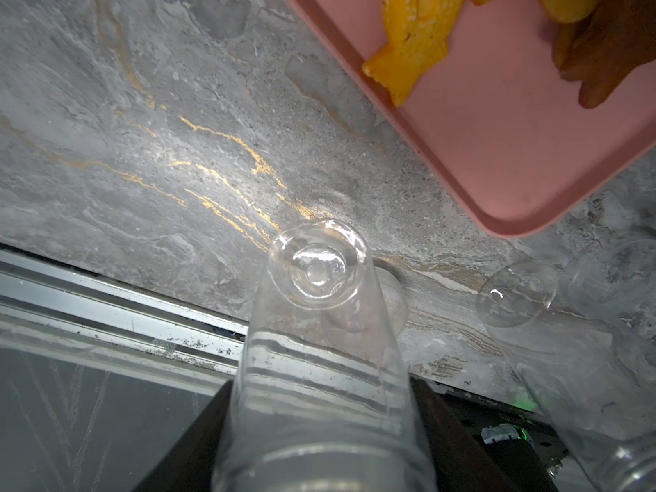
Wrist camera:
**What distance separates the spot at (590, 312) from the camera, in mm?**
It's about 231 millimetres away.

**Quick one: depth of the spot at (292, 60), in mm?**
Roughly 138 millimetres from the viewpoint.

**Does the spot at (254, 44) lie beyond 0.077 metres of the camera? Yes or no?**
Yes

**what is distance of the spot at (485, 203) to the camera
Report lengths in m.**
0.178 metres.

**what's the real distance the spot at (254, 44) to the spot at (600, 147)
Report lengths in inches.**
The distance is about 8.1 inches.

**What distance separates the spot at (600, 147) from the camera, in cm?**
I'd say 16.5 centimetres.

